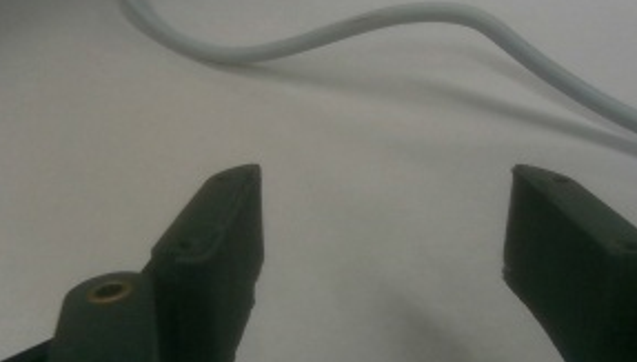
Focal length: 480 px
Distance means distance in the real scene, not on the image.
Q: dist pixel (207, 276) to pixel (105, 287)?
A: 14 mm
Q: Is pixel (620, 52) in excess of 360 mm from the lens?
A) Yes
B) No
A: B
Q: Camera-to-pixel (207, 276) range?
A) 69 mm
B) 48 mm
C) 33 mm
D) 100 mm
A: A
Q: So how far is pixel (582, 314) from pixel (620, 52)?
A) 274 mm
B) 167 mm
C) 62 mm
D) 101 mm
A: B
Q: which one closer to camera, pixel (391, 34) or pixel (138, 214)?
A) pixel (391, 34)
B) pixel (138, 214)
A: B
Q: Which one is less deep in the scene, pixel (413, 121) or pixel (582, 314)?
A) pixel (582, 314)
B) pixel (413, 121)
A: A
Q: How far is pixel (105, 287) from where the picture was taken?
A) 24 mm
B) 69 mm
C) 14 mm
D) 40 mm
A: B
